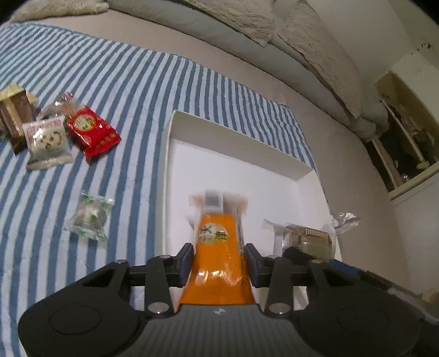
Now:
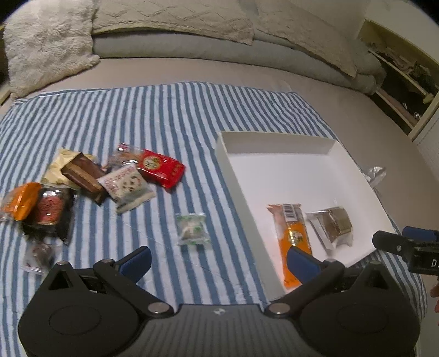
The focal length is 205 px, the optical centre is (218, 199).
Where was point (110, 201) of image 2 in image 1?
[27, 152]
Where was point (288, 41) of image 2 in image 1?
[304, 58]
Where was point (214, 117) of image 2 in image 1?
[184, 97]
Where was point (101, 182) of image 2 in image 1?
[24, 128]
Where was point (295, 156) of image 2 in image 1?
[260, 171]
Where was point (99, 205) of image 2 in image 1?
[16, 153]
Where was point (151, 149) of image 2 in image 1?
[95, 108]
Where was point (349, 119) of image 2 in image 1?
[336, 155]
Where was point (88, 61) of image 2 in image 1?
[95, 6]
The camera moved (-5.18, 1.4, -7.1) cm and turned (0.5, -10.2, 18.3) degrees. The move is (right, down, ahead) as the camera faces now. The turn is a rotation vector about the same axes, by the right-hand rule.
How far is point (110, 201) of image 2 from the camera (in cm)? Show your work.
In image 1: (27, 152)
Lens distortion: too large to triangulate
Depth by eye ≈ 28.3 cm
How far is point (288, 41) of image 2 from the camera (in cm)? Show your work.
In image 1: (304, 58)
Lens distortion: too large to triangulate
Depth by eye ≈ 75.1 cm
